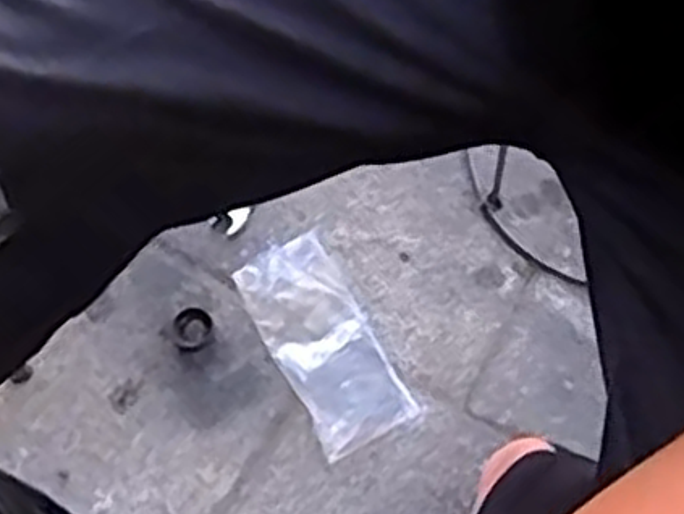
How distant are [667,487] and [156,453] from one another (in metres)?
0.602

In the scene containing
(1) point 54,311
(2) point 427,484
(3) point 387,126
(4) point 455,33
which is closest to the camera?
(4) point 455,33

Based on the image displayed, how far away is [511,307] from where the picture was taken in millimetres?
864

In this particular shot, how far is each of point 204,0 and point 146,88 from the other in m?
0.052

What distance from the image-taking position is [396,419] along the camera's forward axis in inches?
33.12

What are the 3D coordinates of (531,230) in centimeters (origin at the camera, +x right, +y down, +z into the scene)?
(16.2, -2.2, 88.4)

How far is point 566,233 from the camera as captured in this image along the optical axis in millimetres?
878

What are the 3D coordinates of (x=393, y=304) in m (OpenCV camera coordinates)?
(0.044, 0.039, 0.874)

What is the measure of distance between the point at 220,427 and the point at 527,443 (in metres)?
0.244

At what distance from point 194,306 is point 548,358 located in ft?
0.966

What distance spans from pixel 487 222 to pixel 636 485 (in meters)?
0.583

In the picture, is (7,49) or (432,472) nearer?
(7,49)

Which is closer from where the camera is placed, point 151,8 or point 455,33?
point 455,33

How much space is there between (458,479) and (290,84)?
1.379 ft

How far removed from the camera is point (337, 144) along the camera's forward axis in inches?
21.19

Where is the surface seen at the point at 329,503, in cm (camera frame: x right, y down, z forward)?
(-0.8, 18.5, 82.4)

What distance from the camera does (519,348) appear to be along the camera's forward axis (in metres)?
0.852

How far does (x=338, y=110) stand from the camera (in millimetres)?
517

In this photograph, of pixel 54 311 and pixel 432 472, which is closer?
pixel 54 311

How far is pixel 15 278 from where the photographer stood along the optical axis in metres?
0.658

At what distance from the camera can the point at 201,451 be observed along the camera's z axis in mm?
847

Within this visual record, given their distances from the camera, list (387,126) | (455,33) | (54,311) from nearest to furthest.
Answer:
(455,33)
(387,126)
(54,311)

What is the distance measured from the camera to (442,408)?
0.842 metres
